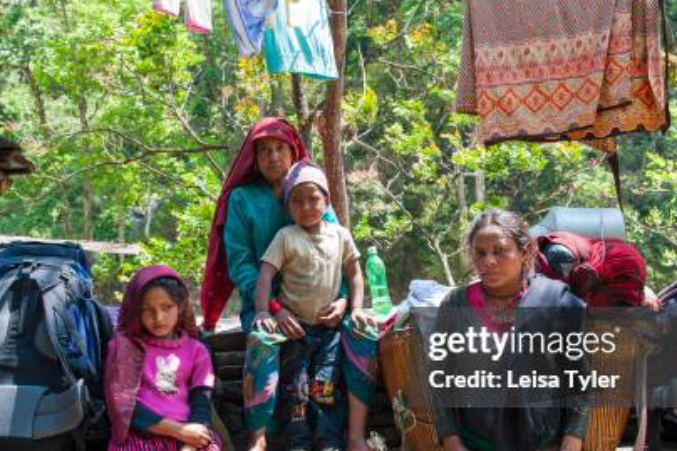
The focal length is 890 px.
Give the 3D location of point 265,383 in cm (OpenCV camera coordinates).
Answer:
(-27, 58, 327)

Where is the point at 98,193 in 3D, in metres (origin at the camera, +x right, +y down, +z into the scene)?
(-5.17, -0.68, 18.99)

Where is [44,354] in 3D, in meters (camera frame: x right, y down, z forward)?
(-1.08, 0.47, 3.23)

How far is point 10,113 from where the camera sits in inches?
669

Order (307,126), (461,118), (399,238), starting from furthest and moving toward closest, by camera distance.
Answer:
(399,238)
(461,118)
(307,126)

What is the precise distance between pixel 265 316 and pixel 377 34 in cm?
1239

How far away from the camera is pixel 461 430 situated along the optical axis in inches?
117

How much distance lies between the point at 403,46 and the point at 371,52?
136 centimetres

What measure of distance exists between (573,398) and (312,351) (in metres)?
1.02

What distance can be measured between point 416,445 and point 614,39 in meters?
2.27

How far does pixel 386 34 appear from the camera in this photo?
15.7m

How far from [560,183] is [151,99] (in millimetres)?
10115

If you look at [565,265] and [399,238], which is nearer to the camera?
[565,265]

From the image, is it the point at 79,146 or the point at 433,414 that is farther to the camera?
the point at 79,146

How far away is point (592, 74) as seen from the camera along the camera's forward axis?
4.30m

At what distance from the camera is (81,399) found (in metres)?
3.03

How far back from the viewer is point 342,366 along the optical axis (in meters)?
3.41

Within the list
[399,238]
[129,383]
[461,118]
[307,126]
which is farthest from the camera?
[399,238]

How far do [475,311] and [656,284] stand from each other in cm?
1766

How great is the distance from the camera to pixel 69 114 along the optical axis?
19.0m

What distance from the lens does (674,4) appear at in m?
24.8

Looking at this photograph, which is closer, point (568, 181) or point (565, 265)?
point (565, 265)

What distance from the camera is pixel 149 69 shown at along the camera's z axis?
11.9 m
